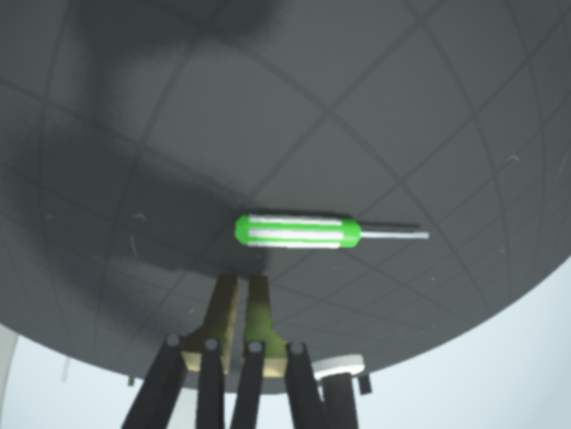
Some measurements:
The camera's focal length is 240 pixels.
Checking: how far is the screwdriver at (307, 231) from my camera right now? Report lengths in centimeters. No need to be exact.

Approx. 9 centimeters

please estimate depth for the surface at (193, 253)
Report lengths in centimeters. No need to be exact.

Approx. 11 centimeters

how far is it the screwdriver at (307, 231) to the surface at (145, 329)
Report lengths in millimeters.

Approx. 193 millimeters

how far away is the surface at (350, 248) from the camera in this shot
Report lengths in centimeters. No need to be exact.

Approx. 12 centimeters

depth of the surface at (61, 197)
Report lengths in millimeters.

Approx. 77 millimeters

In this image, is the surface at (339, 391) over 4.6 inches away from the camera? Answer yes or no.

Yes

